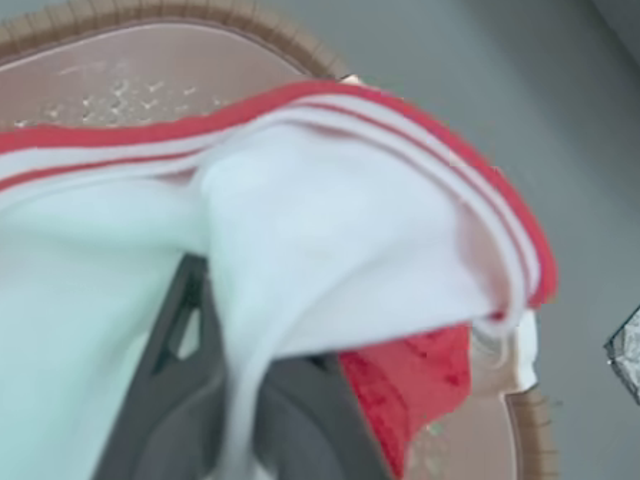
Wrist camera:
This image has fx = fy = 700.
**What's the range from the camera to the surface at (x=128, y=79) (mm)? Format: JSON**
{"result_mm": 239}

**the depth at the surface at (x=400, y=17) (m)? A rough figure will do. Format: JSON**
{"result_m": 0.41}

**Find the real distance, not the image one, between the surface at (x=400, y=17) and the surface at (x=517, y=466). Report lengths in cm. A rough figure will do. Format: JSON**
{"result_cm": 27}

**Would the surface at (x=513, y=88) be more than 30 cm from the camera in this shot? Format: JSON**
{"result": true}

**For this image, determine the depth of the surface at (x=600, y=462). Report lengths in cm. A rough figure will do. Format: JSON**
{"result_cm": 42}

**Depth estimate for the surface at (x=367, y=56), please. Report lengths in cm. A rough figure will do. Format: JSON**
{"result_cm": 40}

